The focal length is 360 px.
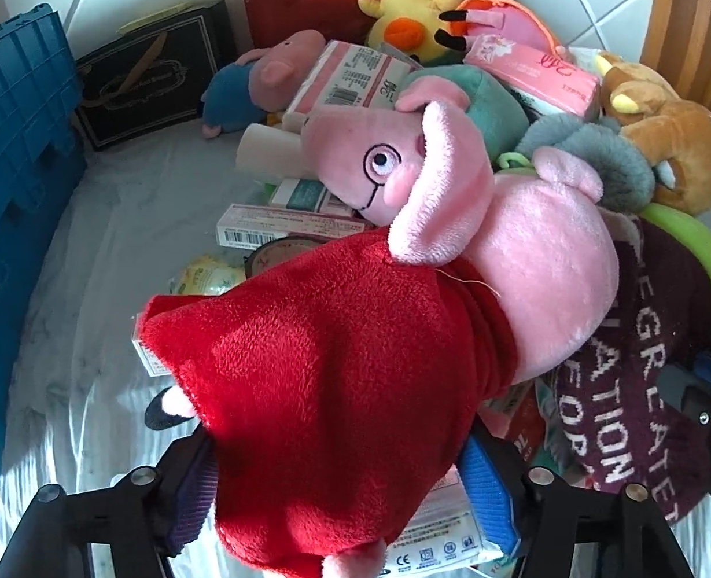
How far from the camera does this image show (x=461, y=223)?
9.9cm

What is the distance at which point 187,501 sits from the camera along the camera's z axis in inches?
2.58

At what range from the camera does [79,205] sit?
390mm

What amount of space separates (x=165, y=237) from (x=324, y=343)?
314mm

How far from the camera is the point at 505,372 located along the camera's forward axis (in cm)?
10.3

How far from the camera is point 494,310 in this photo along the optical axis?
3.98 inches

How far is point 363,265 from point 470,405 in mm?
49

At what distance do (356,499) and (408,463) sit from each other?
0.053 ft

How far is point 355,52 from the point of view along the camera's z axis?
0.284 meters

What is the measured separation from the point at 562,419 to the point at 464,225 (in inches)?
5.41

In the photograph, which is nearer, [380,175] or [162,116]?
[380,175]

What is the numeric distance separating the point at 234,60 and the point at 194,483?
600 millimetres

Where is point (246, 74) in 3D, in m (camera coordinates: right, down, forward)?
(-0.132, -0.269, 0.371)

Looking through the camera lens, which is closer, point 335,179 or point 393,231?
point 393,231

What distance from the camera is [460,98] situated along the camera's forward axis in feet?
0.688

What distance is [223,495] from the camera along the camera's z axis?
0.082 meters

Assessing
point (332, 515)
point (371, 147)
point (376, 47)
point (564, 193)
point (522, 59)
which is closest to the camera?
point (332, 515)

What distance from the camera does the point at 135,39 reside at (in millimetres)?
354

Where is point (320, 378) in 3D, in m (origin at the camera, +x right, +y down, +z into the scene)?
(-0.008, 0.021, 0.082)

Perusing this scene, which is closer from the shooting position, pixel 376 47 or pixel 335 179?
pixel 335 179

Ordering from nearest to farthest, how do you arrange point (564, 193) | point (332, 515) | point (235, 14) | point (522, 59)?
point (332, 515)
point (564, 193)
point (522, 59)
point (235, 14)

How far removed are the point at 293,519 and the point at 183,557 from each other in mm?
169

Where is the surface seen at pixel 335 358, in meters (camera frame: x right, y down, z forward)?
(-0.005, 0.017, 0.084)
